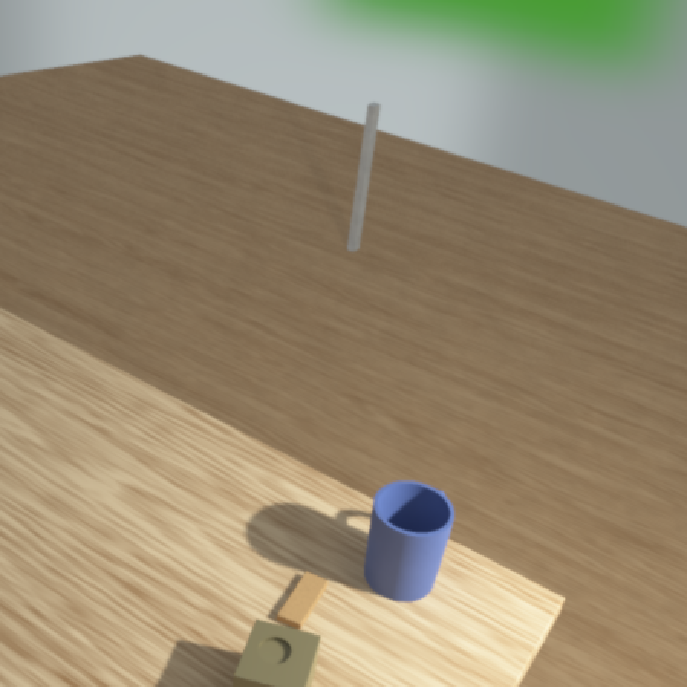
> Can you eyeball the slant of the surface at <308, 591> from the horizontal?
about 1°
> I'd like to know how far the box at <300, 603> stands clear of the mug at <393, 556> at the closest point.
about 0.047 meters
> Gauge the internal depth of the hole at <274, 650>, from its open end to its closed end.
about 0.005 meters
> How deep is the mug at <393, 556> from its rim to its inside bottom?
about 0.105 meters
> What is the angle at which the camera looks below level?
about 30°
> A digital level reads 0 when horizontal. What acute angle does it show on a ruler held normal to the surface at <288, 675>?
about 90°
